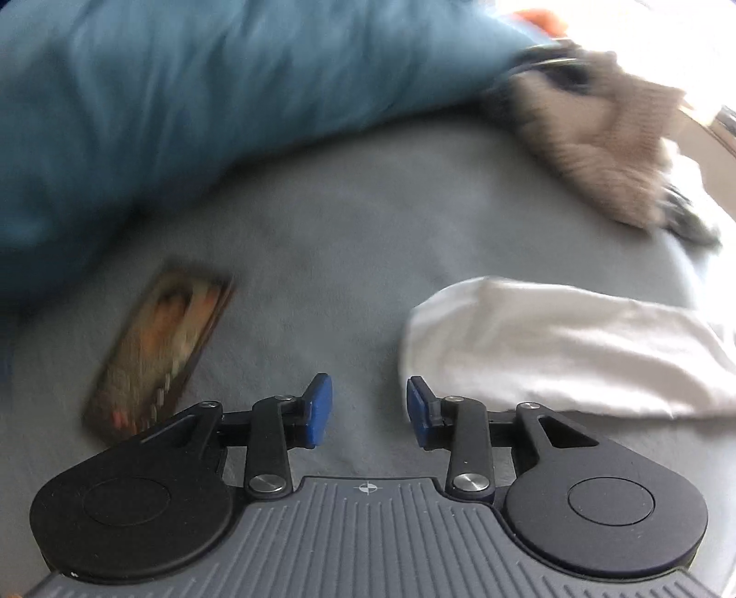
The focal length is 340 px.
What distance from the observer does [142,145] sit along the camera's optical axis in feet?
0.71

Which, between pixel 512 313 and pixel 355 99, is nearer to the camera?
pixel 512 313

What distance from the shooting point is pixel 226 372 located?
0.698 ft

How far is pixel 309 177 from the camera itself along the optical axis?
0.34 meters

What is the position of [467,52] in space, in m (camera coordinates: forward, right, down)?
(0.373, 0.135, -0.351)

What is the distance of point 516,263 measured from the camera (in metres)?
0.29

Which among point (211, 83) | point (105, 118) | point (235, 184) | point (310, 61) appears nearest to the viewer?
point (105, 118)

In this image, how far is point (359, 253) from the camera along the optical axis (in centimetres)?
28.2

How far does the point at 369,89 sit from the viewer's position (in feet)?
1.08

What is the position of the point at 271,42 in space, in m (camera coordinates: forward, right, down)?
(0.232, -0.090, -0.234)

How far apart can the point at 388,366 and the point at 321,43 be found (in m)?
0.31

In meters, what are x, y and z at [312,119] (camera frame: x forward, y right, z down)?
(0.314, -0.061, -0.188)

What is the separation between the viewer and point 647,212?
1.097ft

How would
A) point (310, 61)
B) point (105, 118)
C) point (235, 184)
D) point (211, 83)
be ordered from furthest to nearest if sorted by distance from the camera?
point (235, 184) > point (310, 61) > point (211, 83) > point (105, 118)

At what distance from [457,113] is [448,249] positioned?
1.076 feet

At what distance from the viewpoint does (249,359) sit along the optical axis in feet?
0.72

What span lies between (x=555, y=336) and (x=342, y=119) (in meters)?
0.30

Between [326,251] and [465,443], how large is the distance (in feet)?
0.74

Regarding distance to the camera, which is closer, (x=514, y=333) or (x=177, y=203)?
(x=514, y=333)

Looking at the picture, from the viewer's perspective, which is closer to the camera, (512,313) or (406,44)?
(512,313)

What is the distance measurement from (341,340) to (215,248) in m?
0.14

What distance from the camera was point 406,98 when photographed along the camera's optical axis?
375 mm

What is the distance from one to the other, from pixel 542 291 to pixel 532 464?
0.20m
